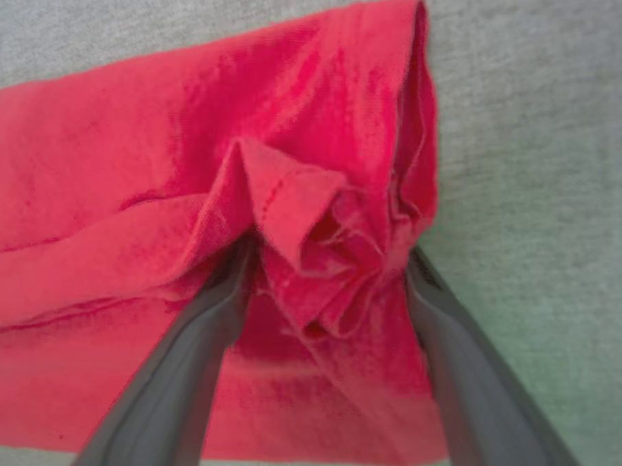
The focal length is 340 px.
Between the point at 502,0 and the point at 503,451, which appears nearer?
the point at 503,451

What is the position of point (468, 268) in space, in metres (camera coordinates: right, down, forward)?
(0.041, 0.009, 0.087)

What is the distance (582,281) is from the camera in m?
0.080

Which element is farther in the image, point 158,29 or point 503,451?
point 158,29

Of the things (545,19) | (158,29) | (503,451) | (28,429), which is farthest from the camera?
(28,429)

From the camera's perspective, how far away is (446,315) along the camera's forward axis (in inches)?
2.96

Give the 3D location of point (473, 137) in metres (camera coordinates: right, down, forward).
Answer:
(0.040, -0.024, 0.082)

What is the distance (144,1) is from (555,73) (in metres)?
0.117

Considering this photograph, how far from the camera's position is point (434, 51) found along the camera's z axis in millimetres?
83

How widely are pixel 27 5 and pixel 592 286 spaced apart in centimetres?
20.0

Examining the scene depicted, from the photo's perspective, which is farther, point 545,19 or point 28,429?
point 28,429

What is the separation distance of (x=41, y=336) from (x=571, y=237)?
0.560ft

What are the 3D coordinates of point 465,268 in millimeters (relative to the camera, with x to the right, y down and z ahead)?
(40, 9, 87)

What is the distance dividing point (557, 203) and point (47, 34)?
0.167 meters

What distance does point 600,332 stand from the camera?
0.080m

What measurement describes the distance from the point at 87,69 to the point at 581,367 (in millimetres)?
168

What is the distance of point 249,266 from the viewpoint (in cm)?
9.0

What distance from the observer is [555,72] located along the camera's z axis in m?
0.076

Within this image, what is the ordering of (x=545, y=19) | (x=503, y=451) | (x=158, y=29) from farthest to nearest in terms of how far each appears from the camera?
1. (x=158, y=29)
2. (x=545, y=19)
3. (x=503, y=451)

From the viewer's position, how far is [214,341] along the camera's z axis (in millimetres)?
76

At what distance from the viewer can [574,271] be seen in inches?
3.15

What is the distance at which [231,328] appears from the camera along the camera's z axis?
0.270 ft
